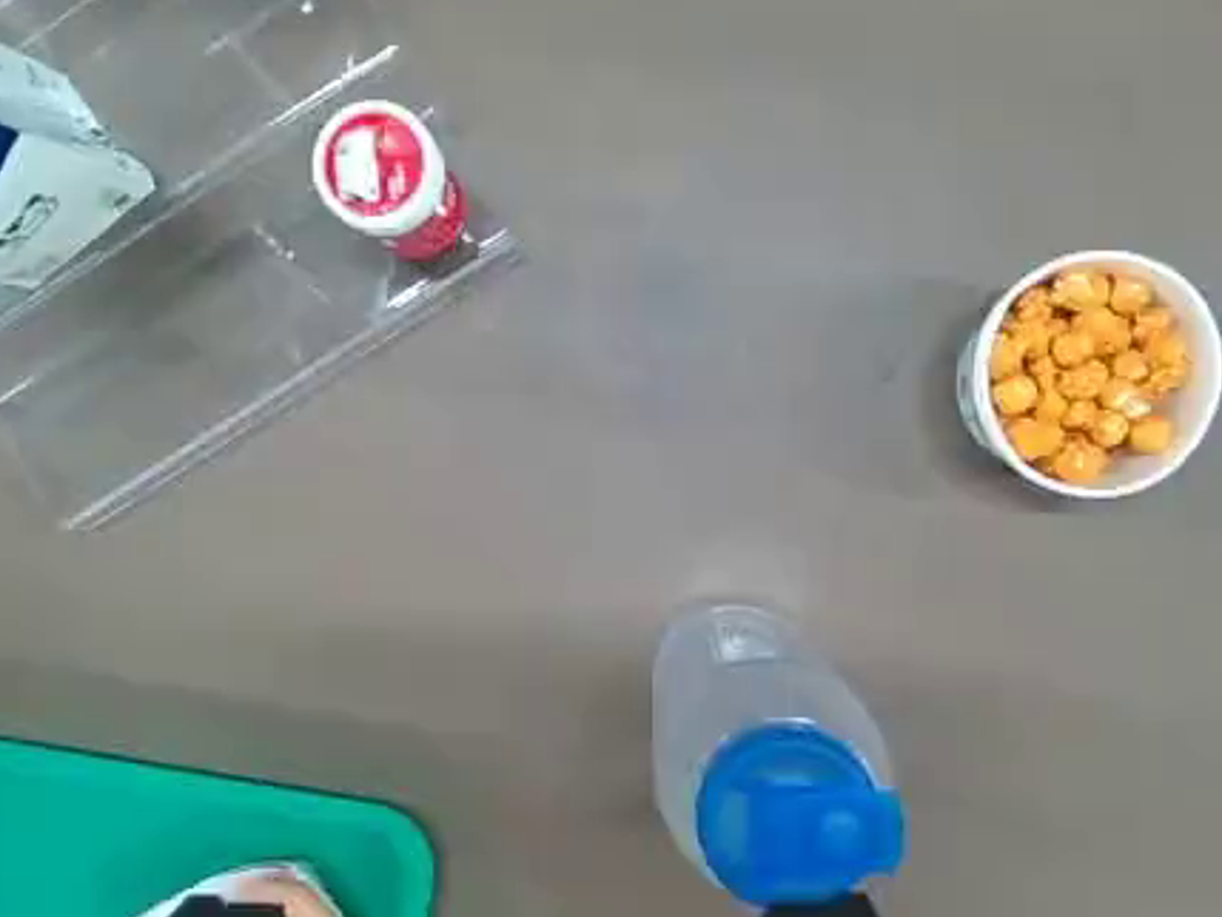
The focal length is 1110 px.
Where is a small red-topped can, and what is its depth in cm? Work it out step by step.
Location: (385, 186)
Edges: (333, 213), (440, 154)
Size in pixels = sqrt((440 - 333)**2 + (213 - 154)**2) = 122 px
True size ~ 5.4 cm
Distance from the camera = focal length * true size / size in pixels = 1110 * 5.4 / 122 = 49.1 cm
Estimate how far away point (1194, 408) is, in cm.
52.0
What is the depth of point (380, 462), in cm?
60.4
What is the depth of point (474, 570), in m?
0.609
